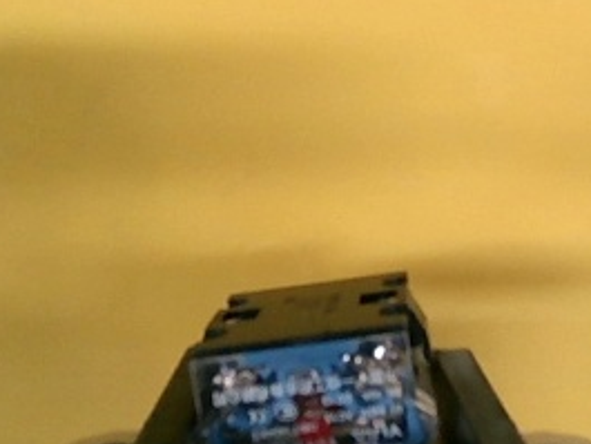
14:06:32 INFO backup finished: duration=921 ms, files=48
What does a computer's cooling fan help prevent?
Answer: It helps prevent the computer's parts from overheating.
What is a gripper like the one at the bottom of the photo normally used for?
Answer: Picking up and holding things.
distance from point column 313, row 204 to the spot at column 317, row 422 in cm?
Answer: 7.0 cm
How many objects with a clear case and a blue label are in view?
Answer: There is one.
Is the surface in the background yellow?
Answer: Yes, the background surface is yellow.
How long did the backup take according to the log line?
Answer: The backup took 921 ms.
Point column 411, row 85 farther than the spot at column 317, row 422 by in cm?
Answer: 5.2 cm
